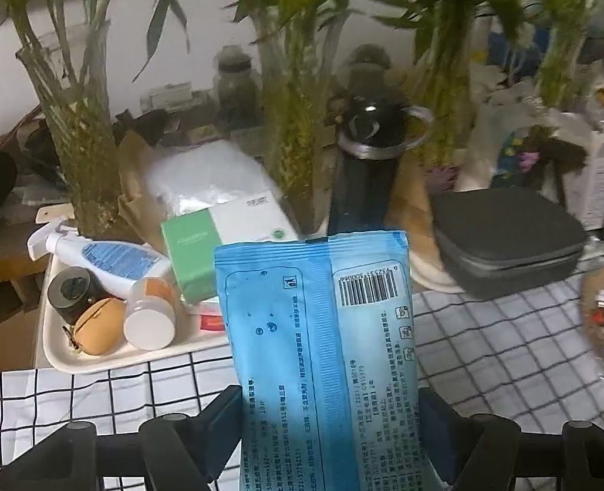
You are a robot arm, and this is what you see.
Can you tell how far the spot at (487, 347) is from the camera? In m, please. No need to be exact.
0.46 m

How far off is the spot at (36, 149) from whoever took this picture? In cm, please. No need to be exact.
68 cm

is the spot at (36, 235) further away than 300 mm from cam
yep

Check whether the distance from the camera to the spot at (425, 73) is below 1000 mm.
yep

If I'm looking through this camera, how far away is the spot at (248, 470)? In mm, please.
133 mm

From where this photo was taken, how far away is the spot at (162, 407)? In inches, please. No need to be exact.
16 in

